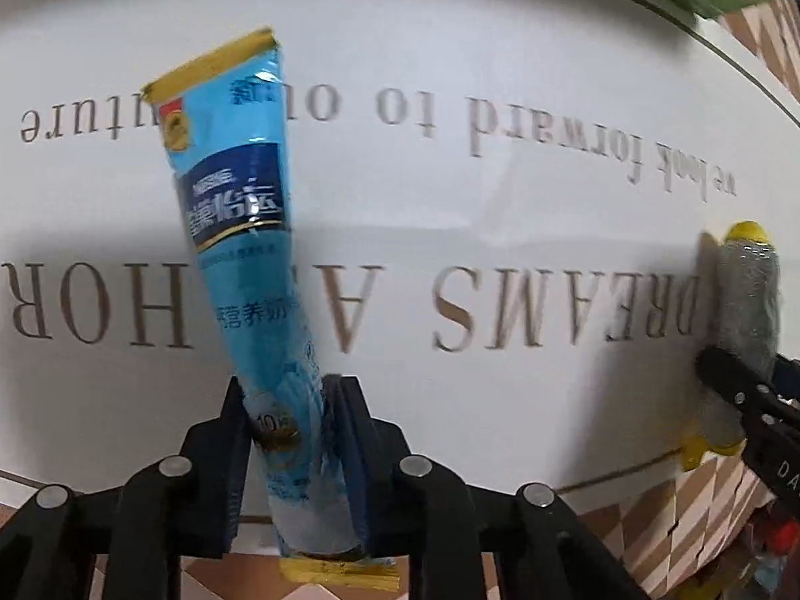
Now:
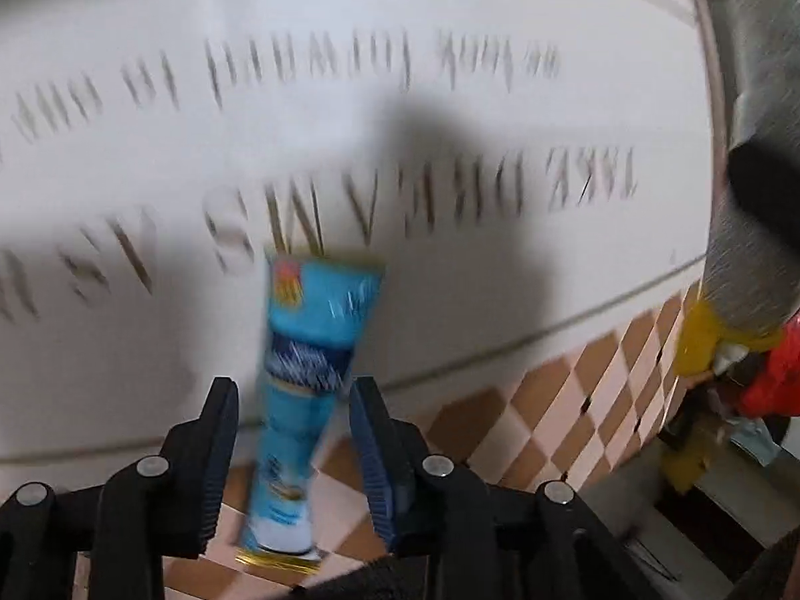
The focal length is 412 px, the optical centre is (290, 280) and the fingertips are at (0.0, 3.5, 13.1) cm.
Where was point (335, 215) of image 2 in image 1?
[555, 306]
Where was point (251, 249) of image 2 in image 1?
[472, 328]
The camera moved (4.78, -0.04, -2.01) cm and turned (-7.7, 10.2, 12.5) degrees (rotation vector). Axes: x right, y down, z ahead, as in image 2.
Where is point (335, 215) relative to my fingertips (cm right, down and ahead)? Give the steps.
In image 1: (555, 306)
Lens distortion: too large to triangulate
Estimated depth ≈ 14.8 cm
Right of the camera = (x - centre x) × depth / focal length = (335 - 290) × 14.8 / 412 = 1.6 cm
Down from the camera = (y - centre y) × depth / focal length = (215 - 280) × 14.8 / 412 = -2.3 cm
From the fingertips = (right, down, depth) - fingertips = (1.6, -2.3, 14.8) - (0.0, 3.5, 13.1) = (1.6, -5.8, 1.7) cm
Between the fingers? no
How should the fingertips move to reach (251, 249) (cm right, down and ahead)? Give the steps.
In image 1: (472, 328)
Lens distortion: too large to triangulate
Estimated depth ≈ 14.6 cm
Right of the camera = (x - centre x) × depth / focal length = (251 - 290) × 14.6 / 412 = -1.4 cm
Down from the camera = (y - centre y) × depth / focal length = (249 - 280) × 14.6 / 412 = -1.1 cm
From the fingertips = (right, down, depth) - fingertips = (-1.4, -1.1, 14.6) - (0.0, 3.5, 13.1) = (-1.4, -4.6, 1.5) cm
Between the fingers? no
